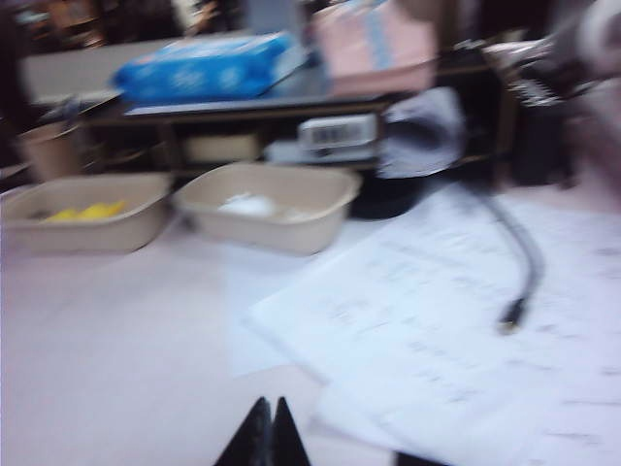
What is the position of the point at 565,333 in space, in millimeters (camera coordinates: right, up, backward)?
(170, -69, -302)

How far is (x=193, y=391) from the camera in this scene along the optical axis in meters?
0.297

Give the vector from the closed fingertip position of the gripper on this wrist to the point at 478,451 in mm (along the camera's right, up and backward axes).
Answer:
(96, -81, -142)

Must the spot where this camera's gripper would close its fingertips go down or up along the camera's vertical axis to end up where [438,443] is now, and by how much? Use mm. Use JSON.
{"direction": "down", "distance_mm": 79}

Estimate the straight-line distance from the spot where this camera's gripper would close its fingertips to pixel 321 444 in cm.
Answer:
17.8

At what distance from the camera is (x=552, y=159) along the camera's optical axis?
47.2cm

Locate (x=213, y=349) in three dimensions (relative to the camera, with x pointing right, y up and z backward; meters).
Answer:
(-0.076, -0.087, -0.329)

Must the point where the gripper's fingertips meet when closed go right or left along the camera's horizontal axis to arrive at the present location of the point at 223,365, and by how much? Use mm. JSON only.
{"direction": "left", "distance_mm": 57}

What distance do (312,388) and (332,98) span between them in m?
0.299

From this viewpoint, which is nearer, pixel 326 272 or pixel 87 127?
pixel 326 272

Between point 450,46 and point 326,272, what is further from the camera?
point 450,46

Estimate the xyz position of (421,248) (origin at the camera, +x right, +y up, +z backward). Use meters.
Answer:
(0.098, -0.015, -0.411)

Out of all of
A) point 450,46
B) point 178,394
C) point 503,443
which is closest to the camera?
point 503,443

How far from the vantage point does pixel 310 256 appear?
0.420 metres

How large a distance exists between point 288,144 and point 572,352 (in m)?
0.356

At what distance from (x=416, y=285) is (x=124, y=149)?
0.381 m

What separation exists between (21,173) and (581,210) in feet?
2.453

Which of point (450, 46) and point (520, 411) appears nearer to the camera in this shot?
point (520, 411)

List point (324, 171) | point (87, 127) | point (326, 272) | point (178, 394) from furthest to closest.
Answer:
point (87, 127) → point (324, 171) → point (326, 272) → point (178, 394)

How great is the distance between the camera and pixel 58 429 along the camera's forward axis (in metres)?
0.283

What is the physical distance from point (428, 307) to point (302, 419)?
132 mm

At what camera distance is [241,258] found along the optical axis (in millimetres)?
432

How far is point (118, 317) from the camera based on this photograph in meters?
0.375

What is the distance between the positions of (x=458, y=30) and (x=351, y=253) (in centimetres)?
35.9

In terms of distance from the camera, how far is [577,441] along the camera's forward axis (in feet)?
0.775

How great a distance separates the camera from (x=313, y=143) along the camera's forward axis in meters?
0.486

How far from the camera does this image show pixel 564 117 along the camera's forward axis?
45.0 cm
